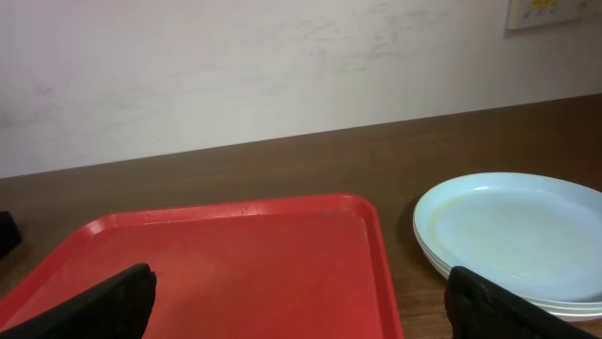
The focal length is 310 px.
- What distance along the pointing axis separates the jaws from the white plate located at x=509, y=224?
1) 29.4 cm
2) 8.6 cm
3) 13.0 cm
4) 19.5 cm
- 4
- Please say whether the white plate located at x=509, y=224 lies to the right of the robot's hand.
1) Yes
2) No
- 1
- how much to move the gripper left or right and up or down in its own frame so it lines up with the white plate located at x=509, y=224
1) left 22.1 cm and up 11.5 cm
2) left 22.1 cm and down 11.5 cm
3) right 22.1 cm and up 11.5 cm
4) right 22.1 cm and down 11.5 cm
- 4
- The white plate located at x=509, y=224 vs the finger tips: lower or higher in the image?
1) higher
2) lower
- 1
